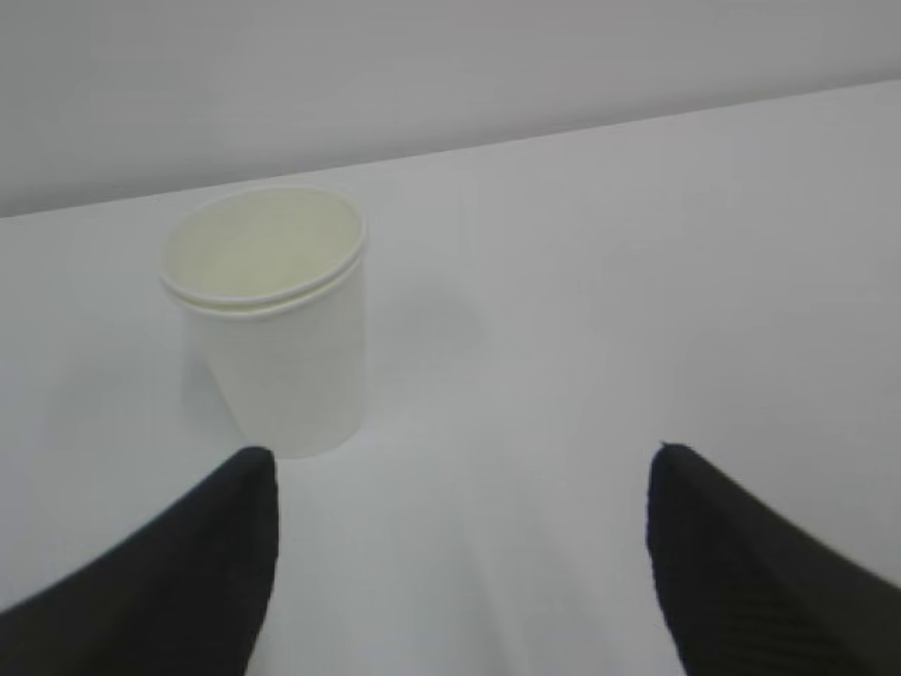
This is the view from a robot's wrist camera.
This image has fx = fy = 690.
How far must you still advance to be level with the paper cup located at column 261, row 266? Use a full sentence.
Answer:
The fingertips would come level with the paper cup located at column 261, row 266 after a forward move of 16.3 cm.
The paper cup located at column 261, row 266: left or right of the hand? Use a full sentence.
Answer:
With the gripper as reference, the paper cup located at column 261, row 266 sits to the left.
